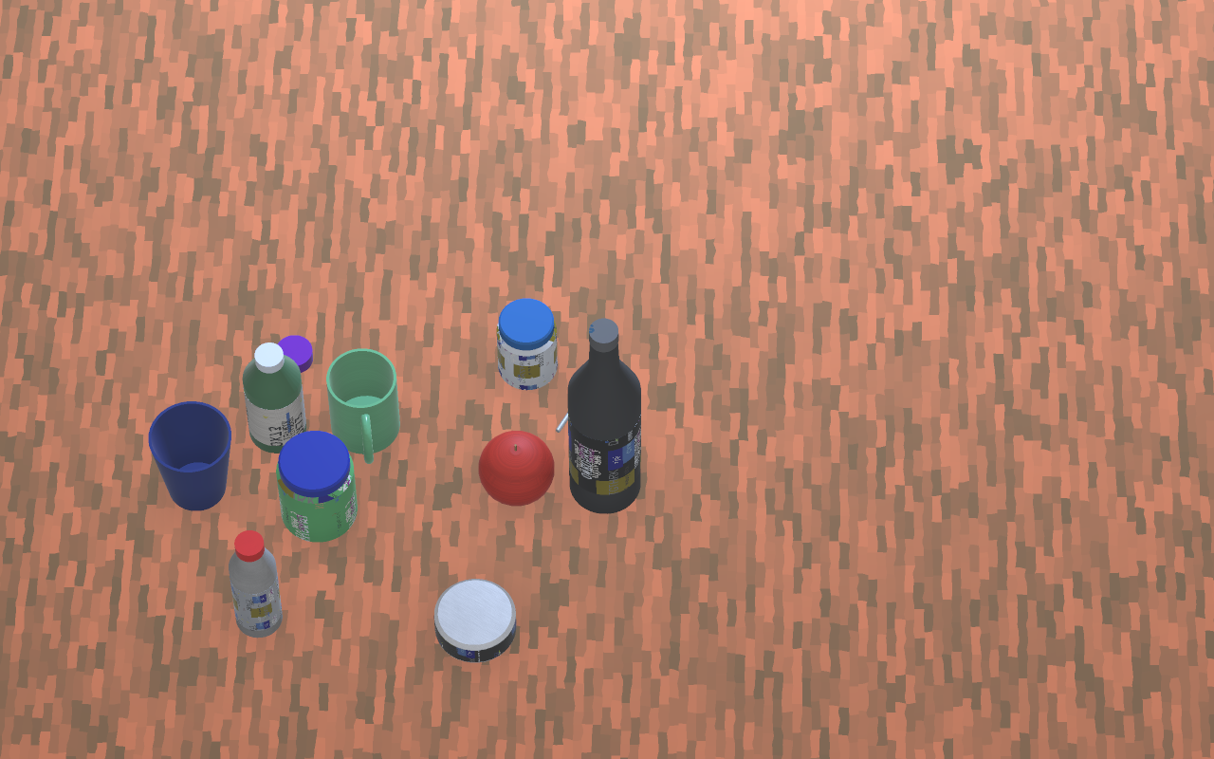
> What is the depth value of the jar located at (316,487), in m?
~4.95 m
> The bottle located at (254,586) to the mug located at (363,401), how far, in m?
~0.32 m
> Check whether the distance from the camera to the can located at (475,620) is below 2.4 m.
no
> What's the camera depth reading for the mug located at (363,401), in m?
~5.13 m
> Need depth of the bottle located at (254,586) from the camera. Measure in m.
~4.89 m
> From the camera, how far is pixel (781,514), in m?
~5.06 m
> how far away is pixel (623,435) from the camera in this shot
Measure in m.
~4.93 m
